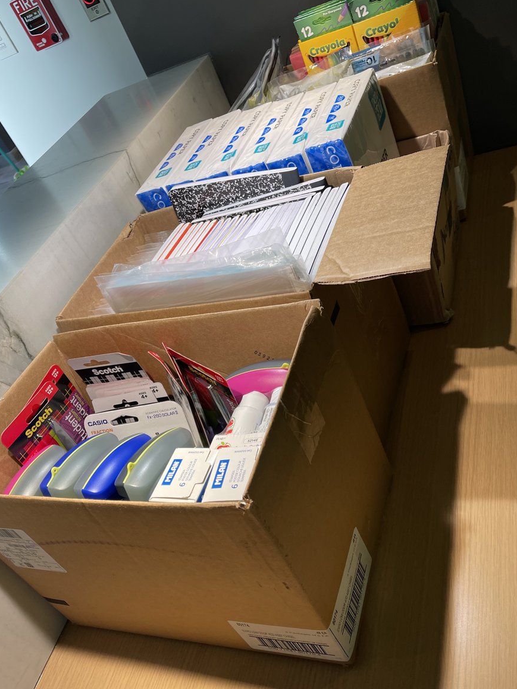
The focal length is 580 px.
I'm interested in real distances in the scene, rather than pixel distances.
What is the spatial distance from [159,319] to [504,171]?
1169mm

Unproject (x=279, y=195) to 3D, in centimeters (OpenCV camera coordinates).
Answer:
(4, -30, 116)

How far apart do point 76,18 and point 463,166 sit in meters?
1.30

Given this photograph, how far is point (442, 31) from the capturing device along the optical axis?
4.80 ft

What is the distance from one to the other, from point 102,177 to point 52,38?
38.2 inches

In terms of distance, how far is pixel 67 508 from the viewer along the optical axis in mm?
715

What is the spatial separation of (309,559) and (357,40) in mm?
1280

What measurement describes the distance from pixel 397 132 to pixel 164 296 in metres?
0.82

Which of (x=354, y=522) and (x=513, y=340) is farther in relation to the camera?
(x=513, y=340)

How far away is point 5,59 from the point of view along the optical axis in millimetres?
2030

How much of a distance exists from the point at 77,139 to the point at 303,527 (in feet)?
4.43

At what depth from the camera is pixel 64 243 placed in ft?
3.75

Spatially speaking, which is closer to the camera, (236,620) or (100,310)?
(236,620)

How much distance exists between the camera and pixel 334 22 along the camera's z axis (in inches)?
57.9

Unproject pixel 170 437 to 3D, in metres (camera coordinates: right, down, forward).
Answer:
(-0.13, 0.13, 0.84)

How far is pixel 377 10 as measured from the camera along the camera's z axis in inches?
56.0

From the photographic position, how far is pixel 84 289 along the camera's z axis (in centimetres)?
110

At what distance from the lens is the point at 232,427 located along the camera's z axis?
809 mm

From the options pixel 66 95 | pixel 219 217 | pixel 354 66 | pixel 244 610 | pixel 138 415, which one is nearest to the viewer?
pixel 244 610

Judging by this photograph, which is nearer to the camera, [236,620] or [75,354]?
[236,620]

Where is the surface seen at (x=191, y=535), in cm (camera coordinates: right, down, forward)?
(-8, 22, 67)

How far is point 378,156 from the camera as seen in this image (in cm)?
129

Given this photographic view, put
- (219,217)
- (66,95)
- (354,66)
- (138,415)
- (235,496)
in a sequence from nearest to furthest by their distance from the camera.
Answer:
(235,496)
(138,415)
(219,217)
(354,66)
(66,95)
